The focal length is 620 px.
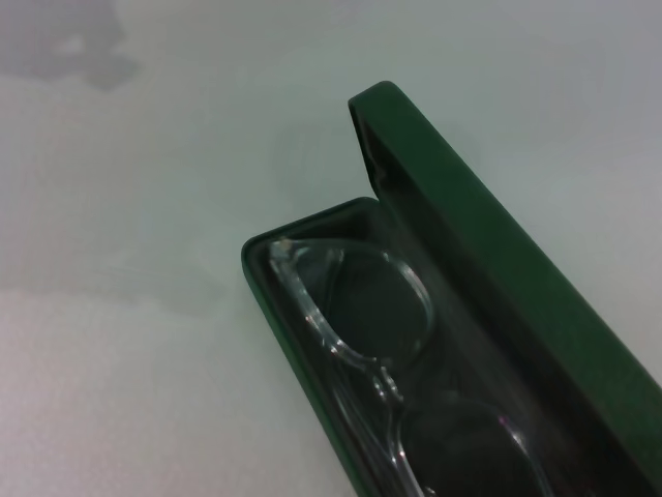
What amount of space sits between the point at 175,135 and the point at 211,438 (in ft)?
0.506

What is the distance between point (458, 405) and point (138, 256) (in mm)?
145

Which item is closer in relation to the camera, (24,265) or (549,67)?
(24,265)

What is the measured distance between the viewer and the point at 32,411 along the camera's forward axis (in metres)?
0.228

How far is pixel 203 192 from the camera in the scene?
28.9 centimetres

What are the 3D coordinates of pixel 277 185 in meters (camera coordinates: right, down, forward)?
(-0.028, -0.030, 0.292)

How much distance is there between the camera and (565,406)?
180 mm

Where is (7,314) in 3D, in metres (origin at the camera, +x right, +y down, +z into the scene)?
(-0.131, 0.025, 0.250)

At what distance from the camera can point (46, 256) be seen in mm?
266

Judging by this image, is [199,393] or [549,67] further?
[549,67]

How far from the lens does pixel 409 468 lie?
207 mm

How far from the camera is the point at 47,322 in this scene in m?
0.248

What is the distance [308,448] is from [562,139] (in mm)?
200

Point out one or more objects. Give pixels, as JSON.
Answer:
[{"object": "green glasses case", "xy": [464, 206]}, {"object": "clear glasses", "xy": [385, 380]}]

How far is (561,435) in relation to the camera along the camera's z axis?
7.71 inches

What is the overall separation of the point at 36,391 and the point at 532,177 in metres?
0.232

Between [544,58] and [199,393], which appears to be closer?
[199,393]

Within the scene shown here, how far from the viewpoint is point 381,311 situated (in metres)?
0.242
